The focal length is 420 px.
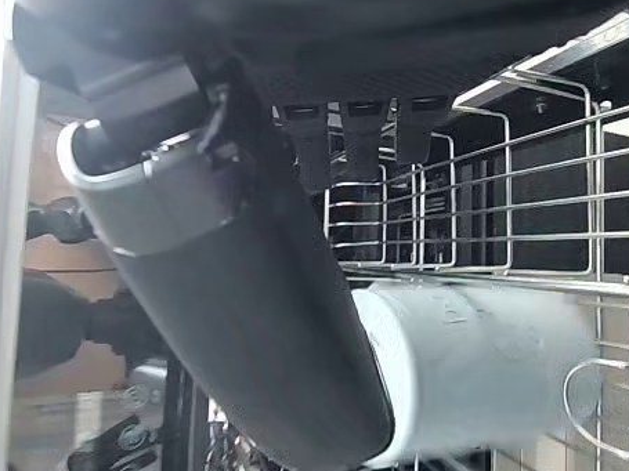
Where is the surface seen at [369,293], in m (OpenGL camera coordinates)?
(0.025, -0.027, -0.194)

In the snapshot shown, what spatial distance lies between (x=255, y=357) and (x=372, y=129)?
0.074 m

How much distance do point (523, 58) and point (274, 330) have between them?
6.1cm

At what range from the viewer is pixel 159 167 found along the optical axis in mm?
59

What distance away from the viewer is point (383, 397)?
0.347 ft

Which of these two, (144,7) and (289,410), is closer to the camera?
(144,7)

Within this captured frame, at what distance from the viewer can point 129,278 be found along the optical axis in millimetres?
67

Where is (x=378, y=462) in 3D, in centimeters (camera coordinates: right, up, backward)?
(2.7, -9.6, -18.2)

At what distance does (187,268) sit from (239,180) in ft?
0.055

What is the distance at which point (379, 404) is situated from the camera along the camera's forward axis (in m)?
0.103

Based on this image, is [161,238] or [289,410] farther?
[289,410]

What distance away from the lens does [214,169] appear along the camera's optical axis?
6.0 cm

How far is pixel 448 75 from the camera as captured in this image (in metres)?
0.069

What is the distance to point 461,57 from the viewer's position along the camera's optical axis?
6.3cm

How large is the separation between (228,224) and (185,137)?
1.4 centimetres

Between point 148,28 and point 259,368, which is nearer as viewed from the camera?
point 148,28

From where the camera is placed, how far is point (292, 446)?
96 millimetres
